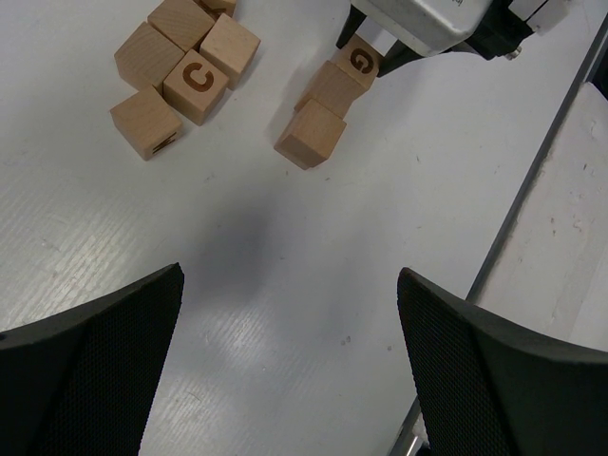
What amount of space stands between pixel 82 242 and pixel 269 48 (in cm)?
19.1

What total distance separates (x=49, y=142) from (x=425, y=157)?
281 mm

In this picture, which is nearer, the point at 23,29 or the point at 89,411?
the point at 89,411

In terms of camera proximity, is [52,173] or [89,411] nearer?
[89,411]

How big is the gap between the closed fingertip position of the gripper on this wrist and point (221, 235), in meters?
0.124

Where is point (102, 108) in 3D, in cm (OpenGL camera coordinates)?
(-13.0, 7.9, -24.0)

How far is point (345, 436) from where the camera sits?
11.27 inches

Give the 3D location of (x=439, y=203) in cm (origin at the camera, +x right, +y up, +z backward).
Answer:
(12.1, 2.3, -32.7)

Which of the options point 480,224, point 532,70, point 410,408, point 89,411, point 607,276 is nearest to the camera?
point 89,411

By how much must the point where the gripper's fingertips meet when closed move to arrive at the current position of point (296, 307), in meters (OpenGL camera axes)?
(0.002, -0.040, -0.128)

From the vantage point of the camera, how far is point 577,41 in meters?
0.401

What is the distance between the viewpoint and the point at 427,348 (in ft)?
0.364

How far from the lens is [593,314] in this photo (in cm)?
39.1

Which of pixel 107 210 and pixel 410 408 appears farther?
pixel 410 408

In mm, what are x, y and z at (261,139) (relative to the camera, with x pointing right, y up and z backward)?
(-30, 67, -275)

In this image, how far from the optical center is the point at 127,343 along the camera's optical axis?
105mm

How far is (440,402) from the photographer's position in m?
0.102

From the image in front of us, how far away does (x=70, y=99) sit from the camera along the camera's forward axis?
9.20 inches

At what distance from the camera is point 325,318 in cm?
28.5

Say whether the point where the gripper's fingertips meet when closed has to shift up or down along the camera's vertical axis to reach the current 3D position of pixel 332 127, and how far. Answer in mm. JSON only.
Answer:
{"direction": "up", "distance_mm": 85}

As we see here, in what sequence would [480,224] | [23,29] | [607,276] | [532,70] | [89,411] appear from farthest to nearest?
1. [607,276]
2. [532,70]
3. [480,224]
4. [23,29]
5. [89,411]

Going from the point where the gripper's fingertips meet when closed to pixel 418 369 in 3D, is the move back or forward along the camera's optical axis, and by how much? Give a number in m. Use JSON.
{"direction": "back", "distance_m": 0.028}

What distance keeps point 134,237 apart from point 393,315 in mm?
206

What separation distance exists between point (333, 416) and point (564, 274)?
0.274 metres

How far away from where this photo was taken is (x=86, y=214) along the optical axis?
0.234 meters

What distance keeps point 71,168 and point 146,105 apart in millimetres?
64

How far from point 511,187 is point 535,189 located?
28 millimetres
